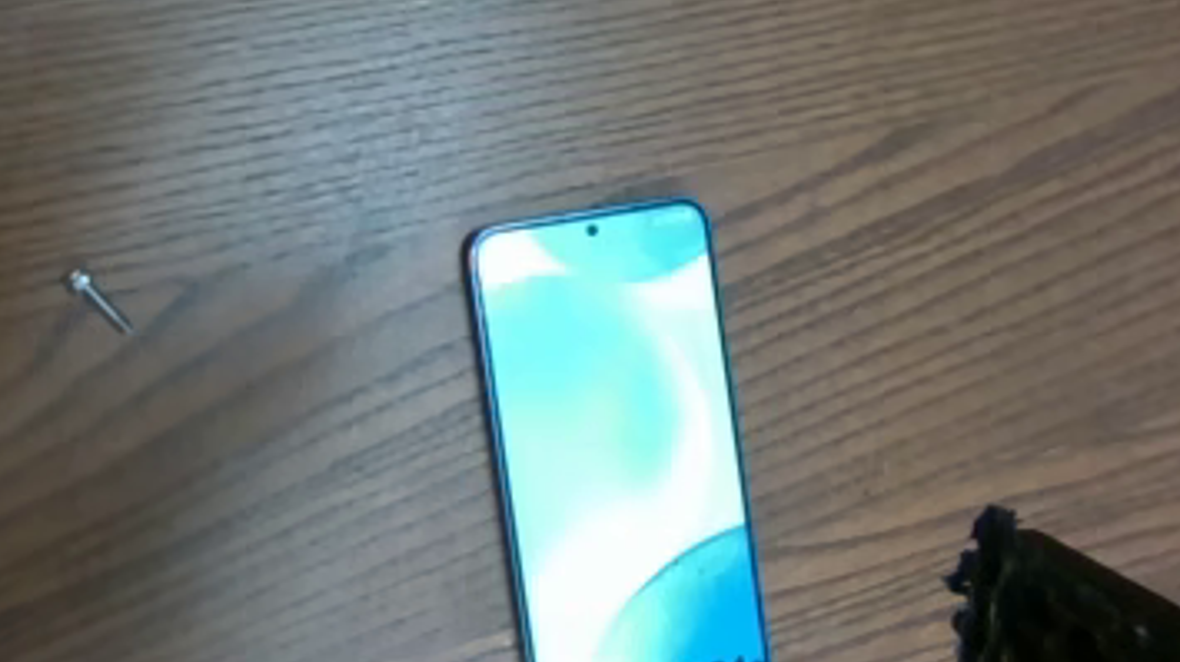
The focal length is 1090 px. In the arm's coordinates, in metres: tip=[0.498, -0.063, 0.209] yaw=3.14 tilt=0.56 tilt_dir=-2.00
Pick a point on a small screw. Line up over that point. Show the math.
Small screw: at (84, 291)
Spot straight below the gripper: (263, 350)
Error right in the picture: about -0.048 m
Error up in the picture: about 0.017 m
Picture right, in the arm's axes = (cos(yaw), sin(yaw)) = (cos(3.14), sin(3.14)) = (-1.000, 0.002)
Picture up, in the arm's axes = (-sin(yaw), cos(yaw)) = (-0.002, -1.000)
Move = error right * picture right + error up * picture up = -0.048 * (-1.000, 0.002) + 0.017 * (-0.002, -1.000) = (0.048, -0.017) m
Goal = tip + move = (0.498, -0.063) + (0.048, -0.017) = (0.546, -0.080) m
Length of the move = sqrt(0.048^2 + (-0.017)^2) = 0.051 m
Already lined up (within 0.02 m)? 0.051 >= 0.02, so no
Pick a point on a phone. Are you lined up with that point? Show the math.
Phone: at (596, 284)
Spot straight below the gripper: (263, 350)
Error right in the picture: about 0.094 m
Error up in the picture: about 0.018 m
Picture right, in the arm's axes = (cos(yaw), sin(yaw)) = (cos(3.14), sin(3.14)) = (-1.000, 0.002)
Picture up, in the arm's axes = (-sin(yaw), cos(yaw)) = (-0.002, -1.000)
Move = error right * picture right + error up * picture up = 0.094 * (-1.000, 0.002) + 0.018 * (-0.002, -1.000) = (-0.094, -0.018) m
Goal = tip + move = (0.498, -0.063) + (-0.094, -0.018) = (0.404, -0.081) m
Length of the move = sqrt((-0.094)^2 + (-0.018)^2) = 0.096 m
Lined up (within 0.02 m)? 0.096 >= 0.02, so no
